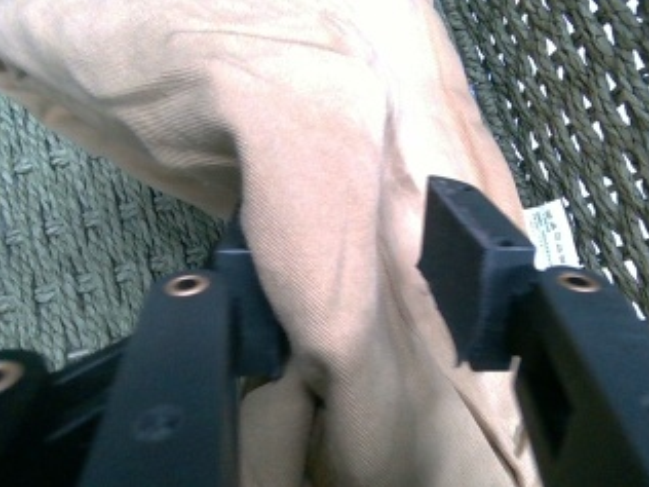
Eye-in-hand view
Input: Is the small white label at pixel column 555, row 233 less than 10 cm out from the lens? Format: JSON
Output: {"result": false}
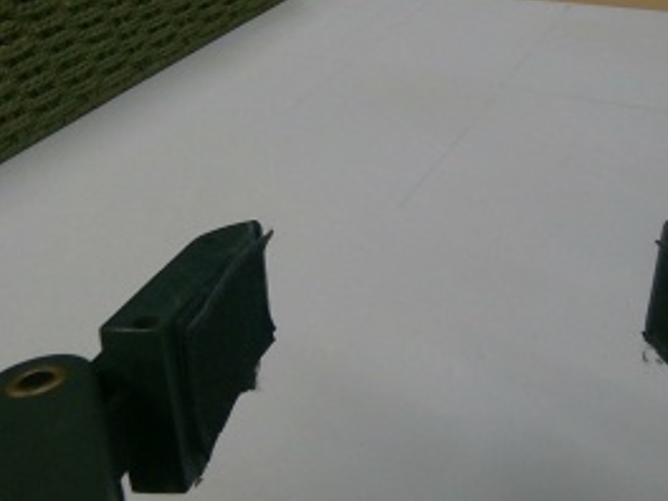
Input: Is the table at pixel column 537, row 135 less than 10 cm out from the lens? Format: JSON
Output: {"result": false}
